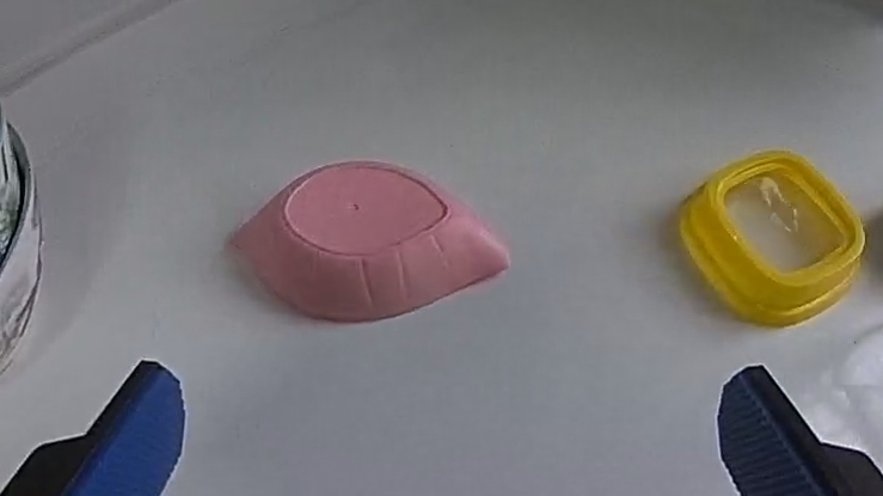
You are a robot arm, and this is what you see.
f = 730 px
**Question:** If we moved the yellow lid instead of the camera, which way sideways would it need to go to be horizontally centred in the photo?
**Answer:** left

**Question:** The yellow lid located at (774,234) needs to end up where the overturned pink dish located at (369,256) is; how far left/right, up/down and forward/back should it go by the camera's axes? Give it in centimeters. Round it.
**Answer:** 16 cm left; 0 cm down; 4 cm back

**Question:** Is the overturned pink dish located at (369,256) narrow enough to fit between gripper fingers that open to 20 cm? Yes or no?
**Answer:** yes

